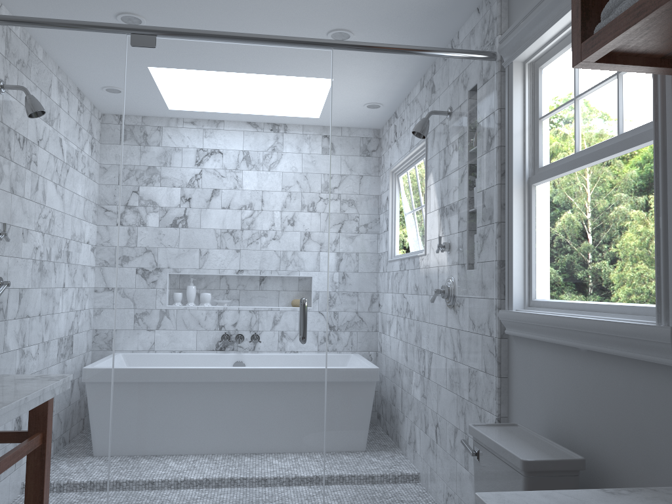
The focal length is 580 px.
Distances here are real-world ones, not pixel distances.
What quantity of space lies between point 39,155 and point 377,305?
3922 millimetres

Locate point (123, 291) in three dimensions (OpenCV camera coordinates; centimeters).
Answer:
(-229, 43, 629)

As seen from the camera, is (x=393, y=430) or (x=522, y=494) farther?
(x=393, y=430)

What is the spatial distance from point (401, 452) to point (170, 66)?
15.9 feet

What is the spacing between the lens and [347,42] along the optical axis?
2427 millimetres

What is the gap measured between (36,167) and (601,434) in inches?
225

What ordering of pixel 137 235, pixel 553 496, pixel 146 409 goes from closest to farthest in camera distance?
pixel 553 496
pixel 146 409
pixel 137 235

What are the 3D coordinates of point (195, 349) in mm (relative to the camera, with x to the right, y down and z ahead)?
(-1462, 1017, 6072)

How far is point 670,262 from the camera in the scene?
144cm

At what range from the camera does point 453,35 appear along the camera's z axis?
3072mm

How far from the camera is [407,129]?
708 centimetres

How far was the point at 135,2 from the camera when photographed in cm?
277

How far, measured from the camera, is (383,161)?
24.6ft

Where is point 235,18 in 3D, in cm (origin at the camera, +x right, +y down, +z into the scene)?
(-50, -117, 292)

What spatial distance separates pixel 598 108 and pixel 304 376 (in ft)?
36.0

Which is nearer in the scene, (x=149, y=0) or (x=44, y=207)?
(x=149, y=0)

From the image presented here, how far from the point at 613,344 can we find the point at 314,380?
4019mm

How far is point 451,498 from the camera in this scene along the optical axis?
15.8 feet

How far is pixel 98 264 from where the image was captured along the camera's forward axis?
6.42m

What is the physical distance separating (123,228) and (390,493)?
4.05m

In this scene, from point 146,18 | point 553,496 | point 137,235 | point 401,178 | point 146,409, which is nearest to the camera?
point 553,496

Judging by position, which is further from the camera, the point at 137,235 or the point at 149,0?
the point at 137,235

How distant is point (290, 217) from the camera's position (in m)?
6.92
